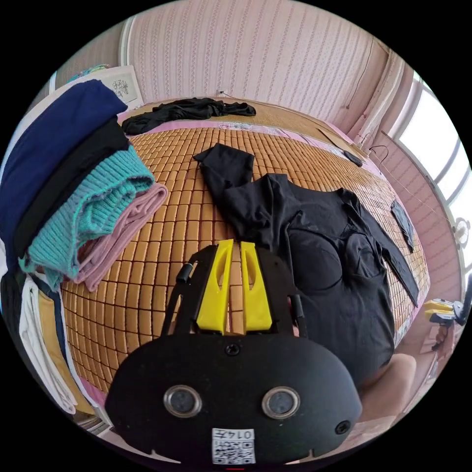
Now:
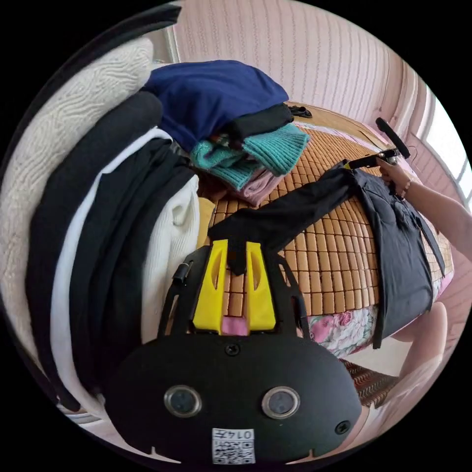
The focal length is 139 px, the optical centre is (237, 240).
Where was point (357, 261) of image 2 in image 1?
hidden
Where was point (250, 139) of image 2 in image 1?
[40, 241]
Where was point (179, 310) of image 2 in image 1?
on the gripper
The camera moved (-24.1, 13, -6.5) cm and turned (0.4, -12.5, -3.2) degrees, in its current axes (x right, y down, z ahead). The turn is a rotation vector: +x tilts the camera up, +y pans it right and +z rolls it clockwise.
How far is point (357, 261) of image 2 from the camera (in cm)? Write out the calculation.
Same point in image 1: hidden, so can't triangulate
Depth by eye ≈ 21.1 cm
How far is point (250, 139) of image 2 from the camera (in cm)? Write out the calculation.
Same point in image 1: (40, 241)
Lens distortion: too large to triangulate
Depth by eye ≈ 16.6 cm
